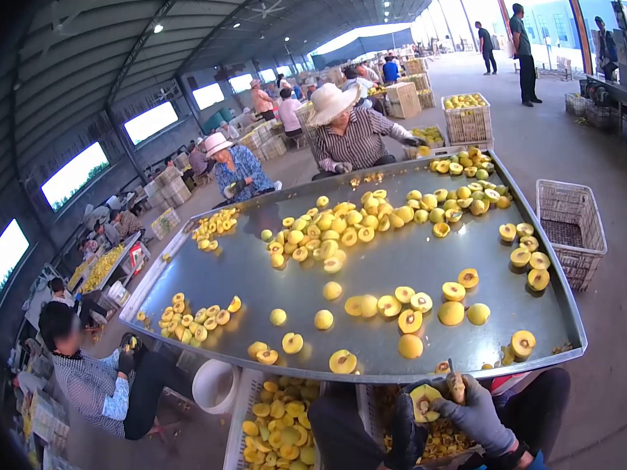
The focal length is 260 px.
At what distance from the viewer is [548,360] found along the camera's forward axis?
329 mm

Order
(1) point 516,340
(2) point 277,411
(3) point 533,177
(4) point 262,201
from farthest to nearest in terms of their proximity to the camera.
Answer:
(3) point 533,177
(4) point 262,201
(2) point 277,411
(1) point 516,340

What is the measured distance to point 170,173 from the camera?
4280 mm

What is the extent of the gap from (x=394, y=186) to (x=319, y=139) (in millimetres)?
686

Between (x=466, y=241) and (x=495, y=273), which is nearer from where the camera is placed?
(x=495, y=273)

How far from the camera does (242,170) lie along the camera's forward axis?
1.98m

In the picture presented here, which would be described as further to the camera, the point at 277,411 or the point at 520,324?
the point at 277,411

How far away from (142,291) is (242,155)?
51.51 inches

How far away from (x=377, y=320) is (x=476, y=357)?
1.007ft

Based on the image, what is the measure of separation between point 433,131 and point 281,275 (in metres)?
1.84

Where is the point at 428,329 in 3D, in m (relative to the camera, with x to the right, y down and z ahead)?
(0.294, 0.248, 0.579)

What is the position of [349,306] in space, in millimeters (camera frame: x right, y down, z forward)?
(104, 210, 720)

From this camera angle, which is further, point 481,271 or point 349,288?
point 349,288

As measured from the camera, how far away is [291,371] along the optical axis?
0.61 metres

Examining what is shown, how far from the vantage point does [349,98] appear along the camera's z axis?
120.3cm

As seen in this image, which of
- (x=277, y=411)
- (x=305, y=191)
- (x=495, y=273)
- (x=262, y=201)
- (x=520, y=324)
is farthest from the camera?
(x=262, y=201)

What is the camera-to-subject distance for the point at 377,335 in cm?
65.4

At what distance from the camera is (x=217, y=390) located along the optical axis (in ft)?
3.10

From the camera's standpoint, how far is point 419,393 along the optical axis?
30.9cm

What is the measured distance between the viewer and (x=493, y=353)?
440mm

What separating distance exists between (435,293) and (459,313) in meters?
0.10

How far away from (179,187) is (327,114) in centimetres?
440.2

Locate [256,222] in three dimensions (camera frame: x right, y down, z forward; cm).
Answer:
(-35.0, -7.9, 154.0)
